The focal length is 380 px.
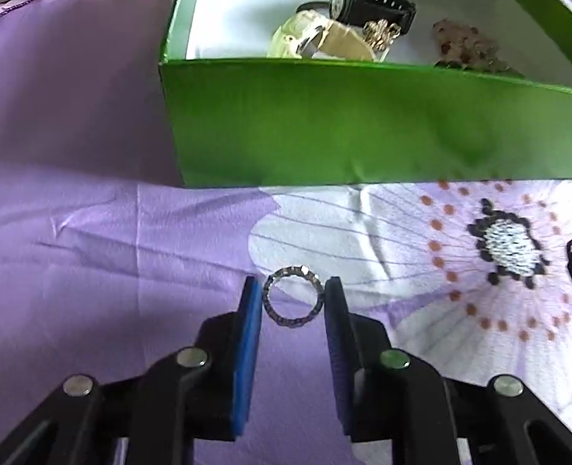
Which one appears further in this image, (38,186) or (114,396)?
(38,186)

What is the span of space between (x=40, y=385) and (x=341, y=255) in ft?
0.463

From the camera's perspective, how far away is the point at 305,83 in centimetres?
11.8

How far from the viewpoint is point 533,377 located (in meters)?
0.140

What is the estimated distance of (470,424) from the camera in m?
0.069

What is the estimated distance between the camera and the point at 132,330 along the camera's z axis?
0.449 feet

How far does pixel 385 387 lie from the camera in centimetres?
7.7

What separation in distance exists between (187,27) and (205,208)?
0.280 feet

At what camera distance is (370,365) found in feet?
0.268

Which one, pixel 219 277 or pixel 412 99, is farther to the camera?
pixel 219 277

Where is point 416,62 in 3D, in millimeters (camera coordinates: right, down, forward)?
(92, -117, 232)

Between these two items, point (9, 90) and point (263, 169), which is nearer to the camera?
point (263, 169)

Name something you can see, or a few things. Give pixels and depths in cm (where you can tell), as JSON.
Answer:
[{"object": "beaded ring", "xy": [292, 304]}, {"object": "green box", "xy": [388, 135], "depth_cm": 14.7}, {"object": "cream watch", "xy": [321, 37]}, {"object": "purple flowered cloth", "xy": [46, 245], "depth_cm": 14.7}]

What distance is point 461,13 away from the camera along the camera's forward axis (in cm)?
27.9

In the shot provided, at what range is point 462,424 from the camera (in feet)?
0.228

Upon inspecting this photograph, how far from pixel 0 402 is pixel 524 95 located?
25.6 centimetres

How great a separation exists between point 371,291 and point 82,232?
130 mm

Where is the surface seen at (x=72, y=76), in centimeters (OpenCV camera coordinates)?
(-13.9, -9.6, 19.8)
